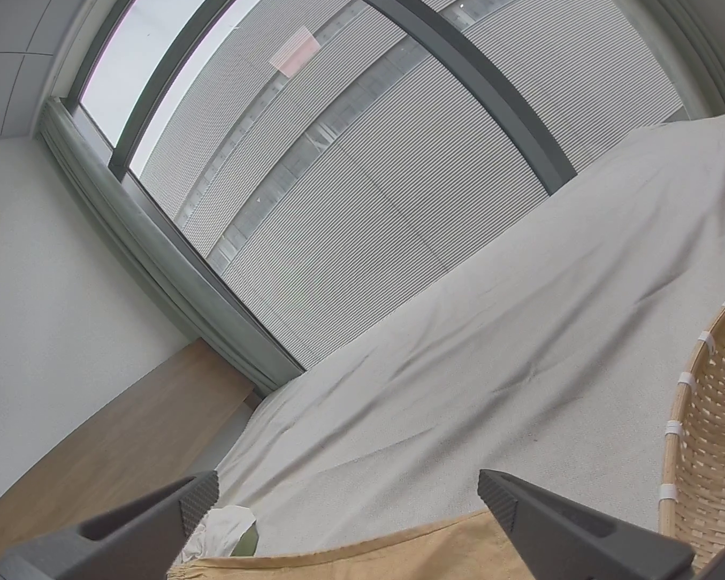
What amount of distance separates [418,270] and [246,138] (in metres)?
0.934

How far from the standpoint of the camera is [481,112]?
92.4 cm

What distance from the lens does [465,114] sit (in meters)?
0.940

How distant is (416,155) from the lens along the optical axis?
1012 millimetres

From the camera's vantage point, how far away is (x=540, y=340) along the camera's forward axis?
32.3 centimetres

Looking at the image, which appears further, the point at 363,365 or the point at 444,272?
the point at 444,272

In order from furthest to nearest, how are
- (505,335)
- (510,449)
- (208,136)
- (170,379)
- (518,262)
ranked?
(208,136) → (170,379) → (518,262) → (505,335) → (510,449)

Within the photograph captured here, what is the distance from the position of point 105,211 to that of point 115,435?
44.10 inches

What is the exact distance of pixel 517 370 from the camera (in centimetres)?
30.9

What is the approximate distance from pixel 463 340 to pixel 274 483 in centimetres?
47.1

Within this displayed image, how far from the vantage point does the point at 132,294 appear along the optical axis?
117.3 cm

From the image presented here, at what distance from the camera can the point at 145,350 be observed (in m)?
1.050

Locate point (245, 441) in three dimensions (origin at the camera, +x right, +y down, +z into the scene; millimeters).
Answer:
(-434, 553, 876)

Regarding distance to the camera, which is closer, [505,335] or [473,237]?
[505,335]

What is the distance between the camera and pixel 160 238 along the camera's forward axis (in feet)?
3.714

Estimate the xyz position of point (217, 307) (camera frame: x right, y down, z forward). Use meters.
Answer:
(-0.661, 0.065, 1.171)

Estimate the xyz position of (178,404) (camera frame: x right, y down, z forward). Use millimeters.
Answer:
(-765, 451, 939)

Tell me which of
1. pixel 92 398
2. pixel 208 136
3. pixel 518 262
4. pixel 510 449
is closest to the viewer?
pixel 510 449

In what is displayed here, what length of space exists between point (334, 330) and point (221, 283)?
62.0 cm

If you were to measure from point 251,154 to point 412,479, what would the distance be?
4.253ft

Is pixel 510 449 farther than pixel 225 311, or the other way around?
pixel 225 311

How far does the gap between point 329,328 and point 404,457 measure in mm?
947

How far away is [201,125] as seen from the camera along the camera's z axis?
1.120 m
